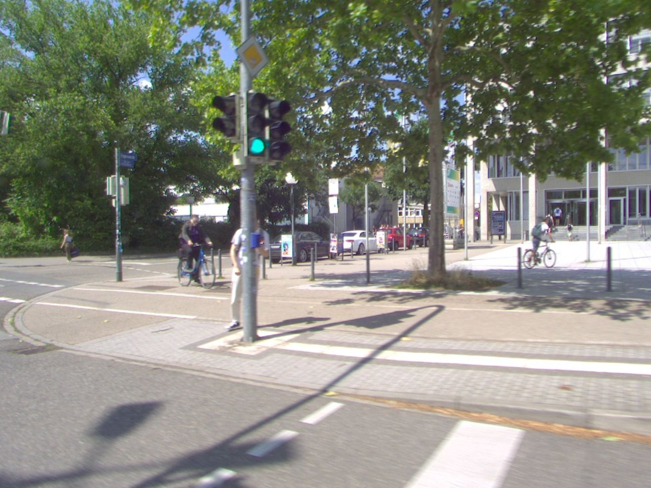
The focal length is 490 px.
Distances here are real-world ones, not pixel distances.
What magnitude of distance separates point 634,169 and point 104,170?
43.2 m

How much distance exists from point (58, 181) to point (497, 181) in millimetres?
38398

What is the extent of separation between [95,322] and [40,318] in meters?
1.25

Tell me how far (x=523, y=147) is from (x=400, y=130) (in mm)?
3724

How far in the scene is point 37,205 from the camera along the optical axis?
30528 millimetres

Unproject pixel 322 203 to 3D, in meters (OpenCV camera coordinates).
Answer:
(-0.31, -4.39, 54.58)

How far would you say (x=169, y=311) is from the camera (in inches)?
365

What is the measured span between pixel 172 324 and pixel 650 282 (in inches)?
431

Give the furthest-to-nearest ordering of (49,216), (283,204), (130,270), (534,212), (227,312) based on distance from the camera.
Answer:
1. (283,204)
2. (534,212)
3. (49,216)
4. (130,270)
5. (227,312)

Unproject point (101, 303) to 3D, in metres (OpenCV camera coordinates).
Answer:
(-4.68, 1.20, 10.37)

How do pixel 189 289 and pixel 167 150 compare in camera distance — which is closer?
pixel 189 289

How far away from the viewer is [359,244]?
27103 millimetres

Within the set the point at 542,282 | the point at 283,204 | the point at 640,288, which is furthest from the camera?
the point at 283,204

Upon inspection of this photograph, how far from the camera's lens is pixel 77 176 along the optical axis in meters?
32.6

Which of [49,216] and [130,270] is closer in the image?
[130,270]

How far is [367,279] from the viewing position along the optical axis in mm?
12567

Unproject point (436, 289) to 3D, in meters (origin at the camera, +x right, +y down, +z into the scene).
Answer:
(2.31, 0.91, 10.06)

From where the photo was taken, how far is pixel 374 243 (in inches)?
1130

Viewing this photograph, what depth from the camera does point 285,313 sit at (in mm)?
8349

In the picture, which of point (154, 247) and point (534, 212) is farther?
point (534, 212)

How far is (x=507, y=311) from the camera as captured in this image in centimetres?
738

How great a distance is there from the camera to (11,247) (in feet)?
93.8

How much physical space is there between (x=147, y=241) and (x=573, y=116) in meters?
28.9
